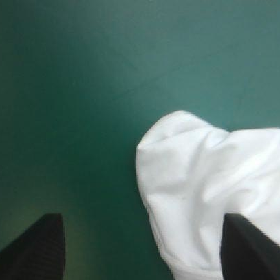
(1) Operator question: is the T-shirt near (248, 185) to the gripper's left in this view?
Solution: No.
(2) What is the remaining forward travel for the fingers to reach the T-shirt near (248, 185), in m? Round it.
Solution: 0.12
